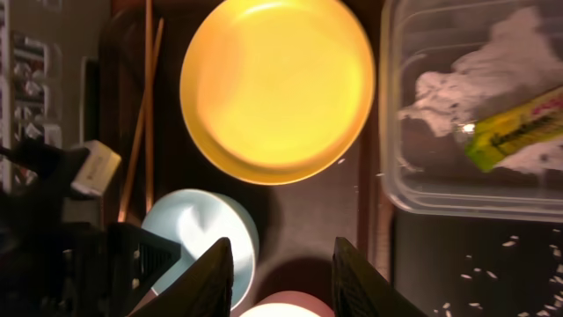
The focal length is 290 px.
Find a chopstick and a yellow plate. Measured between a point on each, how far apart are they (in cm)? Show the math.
Chopstick: pixel (126, 197), depth: about 32.7 cm
Yellow plate: pixel (276, 80), depth: about 27.6 cm
Offset across the image: about 21.1 cm
Depth offset = 32.7 - 27.6 = 5.1 cm
Total distance = sqrt(offset across the image^2 + depth offset^2) = sqrt(21.1^2 + 5.1^2) = 21.7 cm
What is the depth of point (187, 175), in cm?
30.9
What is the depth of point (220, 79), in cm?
28.9
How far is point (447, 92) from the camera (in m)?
0.232
